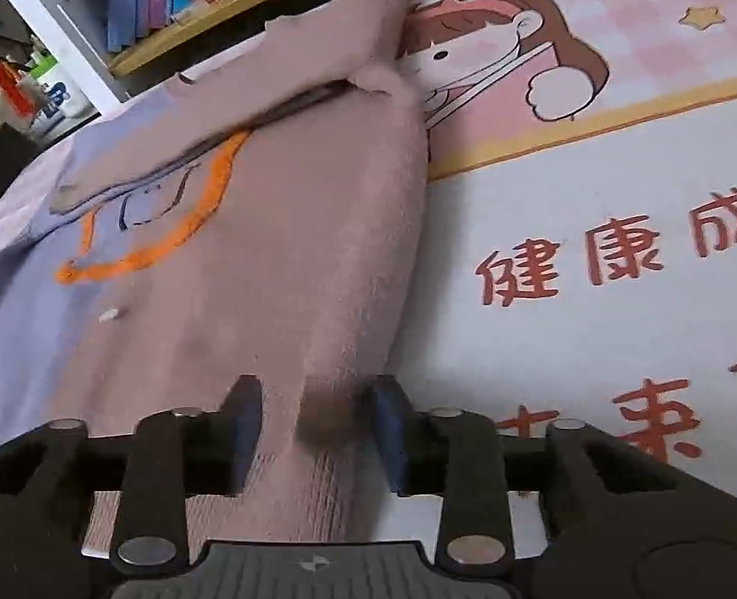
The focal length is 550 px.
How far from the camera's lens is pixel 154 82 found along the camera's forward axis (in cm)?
62.8

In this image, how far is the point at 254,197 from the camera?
262mm

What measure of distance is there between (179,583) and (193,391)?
0.14 meters

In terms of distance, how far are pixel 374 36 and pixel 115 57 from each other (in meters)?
0.50

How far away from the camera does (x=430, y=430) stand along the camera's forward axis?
0.10m

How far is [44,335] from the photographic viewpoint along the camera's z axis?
0.27m

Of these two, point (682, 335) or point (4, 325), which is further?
point (4, 325)

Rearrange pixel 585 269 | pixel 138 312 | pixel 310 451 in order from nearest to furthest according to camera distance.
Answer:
pixel 310 451 < pixel 585 269 < pixel 138 312

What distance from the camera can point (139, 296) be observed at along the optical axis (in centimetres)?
25.0

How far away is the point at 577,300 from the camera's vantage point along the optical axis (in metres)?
0.17

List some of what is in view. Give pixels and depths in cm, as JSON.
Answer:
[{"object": "sweater", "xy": [298, 236], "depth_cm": 22.0}, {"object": "printed mat", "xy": [702, 243], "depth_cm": 15.7}]

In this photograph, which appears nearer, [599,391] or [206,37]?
[599,391]

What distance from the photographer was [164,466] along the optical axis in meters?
0.07

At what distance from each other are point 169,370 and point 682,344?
0.17 meters

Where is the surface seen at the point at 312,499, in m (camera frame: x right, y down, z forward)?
(-0.013, 0.050, 0.134)

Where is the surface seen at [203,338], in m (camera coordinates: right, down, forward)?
(-0.061, 0.015, 0.201)

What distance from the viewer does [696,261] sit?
0.509 feet

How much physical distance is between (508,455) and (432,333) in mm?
97
